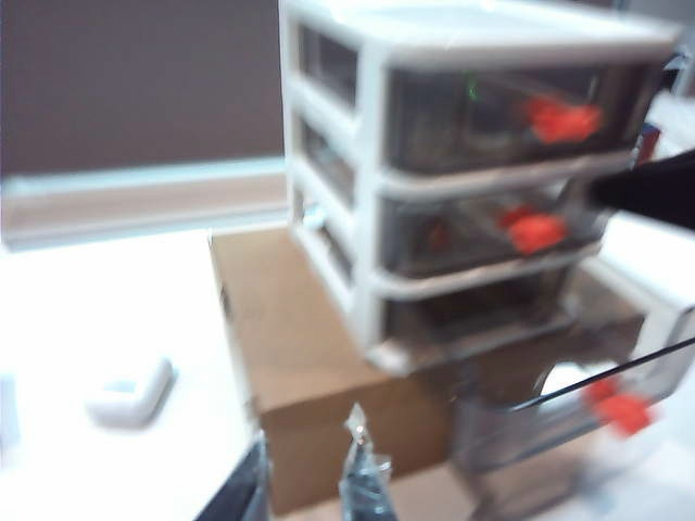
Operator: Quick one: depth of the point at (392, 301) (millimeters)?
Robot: 243 mm
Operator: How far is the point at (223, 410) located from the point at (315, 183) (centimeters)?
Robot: 16.7 cm
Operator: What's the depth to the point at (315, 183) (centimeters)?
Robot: 28.7 cm
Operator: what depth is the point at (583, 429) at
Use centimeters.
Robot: 23.2 cm
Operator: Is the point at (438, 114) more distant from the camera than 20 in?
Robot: nope
